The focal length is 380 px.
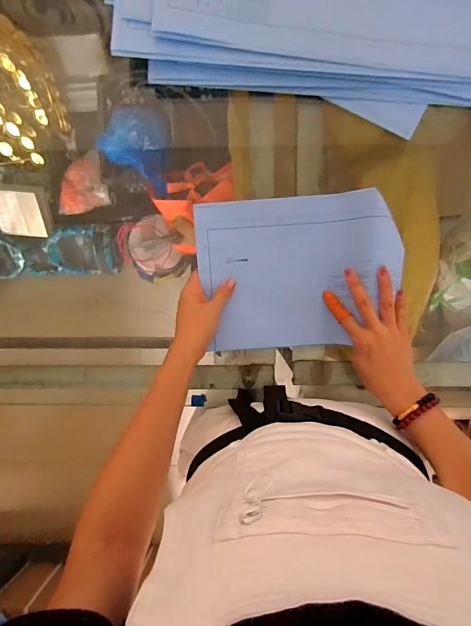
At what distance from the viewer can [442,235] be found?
43.62 inches

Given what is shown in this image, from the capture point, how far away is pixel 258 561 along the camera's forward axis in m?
0.212

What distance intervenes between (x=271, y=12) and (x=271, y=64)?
6.1 centimetres

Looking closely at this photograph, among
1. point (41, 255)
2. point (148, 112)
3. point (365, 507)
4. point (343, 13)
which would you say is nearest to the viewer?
point (365, 507)

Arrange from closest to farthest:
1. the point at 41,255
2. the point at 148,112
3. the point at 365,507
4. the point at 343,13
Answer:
the point at 365,507, the point at 343,13, the point at 148,112, the point at 41,255

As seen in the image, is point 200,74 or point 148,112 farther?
point 148,112

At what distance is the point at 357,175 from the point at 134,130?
27.33 inches

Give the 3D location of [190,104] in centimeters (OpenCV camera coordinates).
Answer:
(-13.8, -65.0, 125.2)

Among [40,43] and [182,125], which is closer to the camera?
[182,125]

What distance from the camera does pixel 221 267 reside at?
55.7cm

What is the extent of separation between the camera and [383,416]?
493 millimetres

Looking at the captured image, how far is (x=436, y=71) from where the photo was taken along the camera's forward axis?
543 millimetres

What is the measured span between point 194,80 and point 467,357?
1048 millimetres

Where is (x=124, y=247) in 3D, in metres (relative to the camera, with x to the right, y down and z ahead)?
(-0.389, -0.228, 1.381)

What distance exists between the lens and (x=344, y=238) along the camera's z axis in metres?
0.528

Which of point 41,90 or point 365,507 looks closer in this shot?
point 365,507

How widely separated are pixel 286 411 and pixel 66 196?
1280 mm

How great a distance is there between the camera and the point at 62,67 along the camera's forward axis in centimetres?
143.7

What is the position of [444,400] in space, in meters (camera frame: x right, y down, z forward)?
(0.657, 0.276, 1.146)

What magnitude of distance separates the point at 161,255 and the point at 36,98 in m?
0.617

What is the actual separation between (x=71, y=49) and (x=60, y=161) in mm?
377

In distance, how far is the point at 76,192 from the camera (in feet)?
4.532

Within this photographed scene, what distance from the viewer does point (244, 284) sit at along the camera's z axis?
0.565 m
